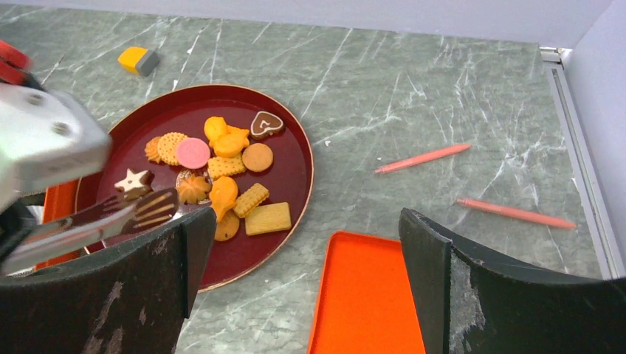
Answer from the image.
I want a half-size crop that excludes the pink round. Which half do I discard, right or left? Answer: left
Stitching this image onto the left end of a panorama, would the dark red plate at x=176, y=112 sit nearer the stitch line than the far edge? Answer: no
